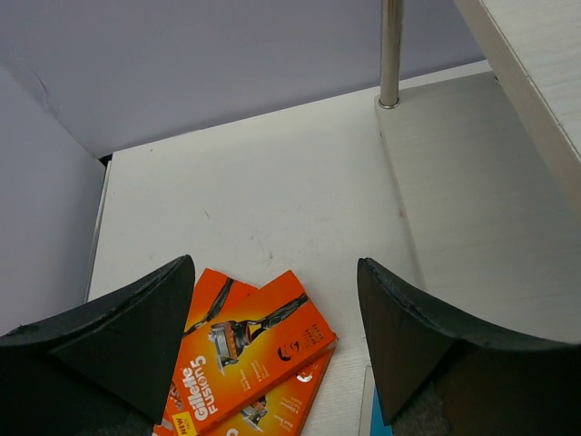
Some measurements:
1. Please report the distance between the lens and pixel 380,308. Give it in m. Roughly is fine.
Roughly 0.11 m from the viewpoint.
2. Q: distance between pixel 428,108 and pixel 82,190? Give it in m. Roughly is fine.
Around 0.58 m.
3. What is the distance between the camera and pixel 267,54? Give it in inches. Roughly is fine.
Approximately 22 in.
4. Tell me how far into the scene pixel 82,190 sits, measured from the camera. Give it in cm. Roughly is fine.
Its depth is about 63 cm.
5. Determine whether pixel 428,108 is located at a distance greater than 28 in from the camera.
No.
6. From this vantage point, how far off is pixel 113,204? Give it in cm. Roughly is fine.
61 cm from the camera.
